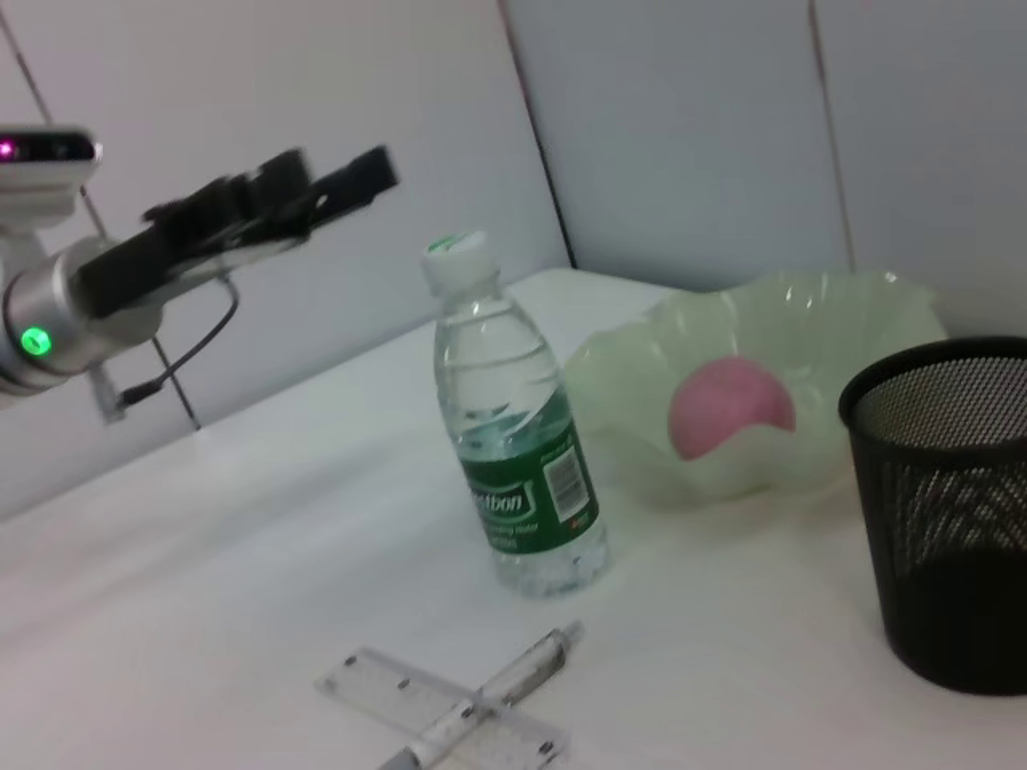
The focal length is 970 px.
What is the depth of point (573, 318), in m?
0.826
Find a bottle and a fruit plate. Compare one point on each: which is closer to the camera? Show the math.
Bottle: pixel (504, 405), depth ~ 43.4 cm
Fruit plate: pixel (814, 328), depth ~ 60.3 cm
Depths: 43.4 < 60.3
Closer: bottle
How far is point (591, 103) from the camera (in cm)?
83.4
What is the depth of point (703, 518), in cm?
49.8
